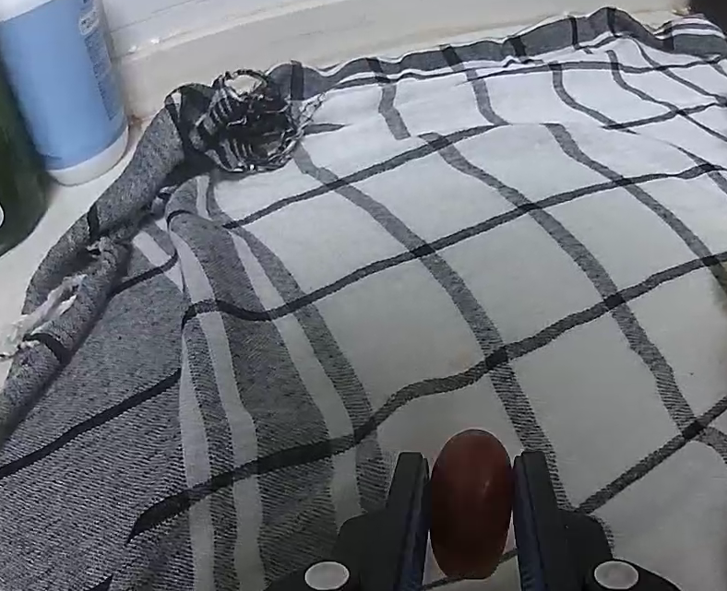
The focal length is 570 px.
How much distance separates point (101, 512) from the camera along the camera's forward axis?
16.2cm

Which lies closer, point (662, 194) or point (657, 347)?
point (657, 347)

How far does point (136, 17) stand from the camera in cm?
31.8

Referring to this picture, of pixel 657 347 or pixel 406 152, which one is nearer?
pixel 657 347

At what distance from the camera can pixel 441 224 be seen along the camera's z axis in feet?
0.780

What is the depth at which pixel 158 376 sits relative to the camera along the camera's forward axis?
198 mm

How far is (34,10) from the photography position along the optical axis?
0.735ft

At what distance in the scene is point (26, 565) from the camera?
14.9cm

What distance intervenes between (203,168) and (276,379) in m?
0.132

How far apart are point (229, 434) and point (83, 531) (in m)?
0.063

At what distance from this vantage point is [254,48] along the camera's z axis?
1.147 feet

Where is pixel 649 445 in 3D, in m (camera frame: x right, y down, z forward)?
(0.088, 0.047, 0.156)

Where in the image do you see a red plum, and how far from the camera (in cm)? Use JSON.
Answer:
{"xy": [471, 503], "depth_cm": 10.5}

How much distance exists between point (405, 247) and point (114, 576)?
163 millimetres

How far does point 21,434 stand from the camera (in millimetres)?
185

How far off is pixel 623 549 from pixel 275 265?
0.166 metres

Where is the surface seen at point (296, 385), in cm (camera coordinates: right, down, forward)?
(-2.3, 3.0, 18.9)

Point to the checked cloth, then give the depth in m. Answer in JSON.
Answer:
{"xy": [384, 271], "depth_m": 0.222}

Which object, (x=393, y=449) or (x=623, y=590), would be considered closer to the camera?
(x=623, y=590)
